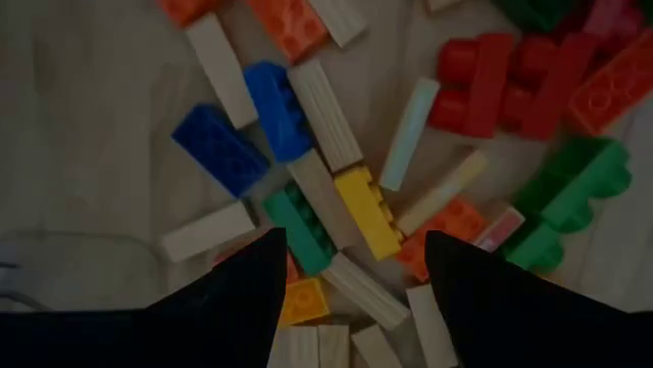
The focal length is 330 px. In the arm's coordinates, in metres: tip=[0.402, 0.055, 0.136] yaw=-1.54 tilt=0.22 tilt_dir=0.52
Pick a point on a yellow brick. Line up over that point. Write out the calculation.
Yellow brick: pixel (361, 195)
Where the gripper would land: (360, 188)
Gap right in the image ≈ 0.001 m
Gap up in the image ≈ -0.004 m
Image right, in the arm's axes = (cos(yaw), sin(yaw)) = (cos(-1.54), sin(-1.54)) = (0.031, -1.000)
Image up, in the arm's axes = (-sin(yaw), cos(yaw)) = (1.000, 0.031)
Move = gap right * image right + gap up * image up = 0.001 * (0.031, -1.000) + (-0.004) * (1.000, 0.031) = (-0.004, -0.001) m
Goal = tip + move = (0.402, 0.055) + (-0.004, -0.001) = (0.398, 0.054) m
Distance to move = sqrt((-0.004)^2 + (-0.001)^2) = 0.004 m
Lined up to begin with (within 0.02 m)? 0.004 < 0.02, so yes
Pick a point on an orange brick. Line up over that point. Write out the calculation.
Orange brick: pixel (304, 308)
Where the gripper would land: (360, 188)
Gap right in the image ≈ -0.039 m
Gap up in the image ≈ -0.091 m
Image right, in the arm's axes = (cos(yaw), sin(yaw)) = (cos(-1.54), sin(-1.54)) = (0.031, -1.000)
Image up, in the arm's axes = (-sin(yaw), cos(yaw)) = (1.000, 0.031)
Move = gap right * image right + gap up * image up = -0.039 * (0.031, -1.000) + (-0.091) * (1.000, 0.031) = (-0.092, 0.036) m
Goal = tip + move = (0.402, 0.055) + (-0.092, 0.036) = (0.310, 0.091) m
Distance to move = sqrt((-0.092)^2 + 0.036^2) = 0.099 m
Lined up to begin with (within 0.02 m)? 0.099 >= 0.02, so no
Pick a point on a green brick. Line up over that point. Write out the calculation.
Green brick: pixel (289, 210)
Where the gripper would land: (360, 188)
Gap right in the image ≈ -0.048 m
Gap up in the image ≈ -0.017 m
Image right, in the arm's axes = (cos(yaw), sin(yaw)) = (cos(-1.54), sin(-1.54)) = (0.031, -1.000)
Image up, in the arm's axes = (-sin(yaw), cos(yaw)) = (1.000, 0.031)
Move = gap right * image right + gap up * image up = -0.048 * (0.031, -1.000) + (-0.017) * (1.000, 0.031) = (-0.018, 0.047) m
Goal = tip + move = (0.402, 0.055) + (-0.018, 0.047) = (0.384, 0.102) m
Distance to move = sqrt((-0.018)^2 + 0.047^2) = 0.050 m
Lined up to begin with (within 0.02 m)? 0.050 >= 0.02, so no
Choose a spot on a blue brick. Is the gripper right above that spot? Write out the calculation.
Blue brick: pixel (230, 157)
Where the gripper would land: (360, 188)
Gap right in the image ≈ -0.091 m
Gap up in the image ≈ 0.018 m
Image right, in the arm's axes = (cos(yaw), sin(yaw)) = (cos(-1.54), sin(-1.54)) = (0.031, -1.000)
Image up, in the arm's axes = (-sin(yaw), cos(yaw)) = (1.000, 0.031)
Move = gap right * image right + gap up * image up = -0.091 * (0.031, -1.000) + 0.018 * (1.000, 0.031) = (0.015, 0.092) m
Goal = tip + move = (0.402, 0.055) + (0.015, 0.092) = (0.417, 0.147) m
Distance to move = sqrt(0.015^2 + 0.092^2) = 0.093 m
Lined up (within 0.02 m)? 0.093 >= 0.02, so no
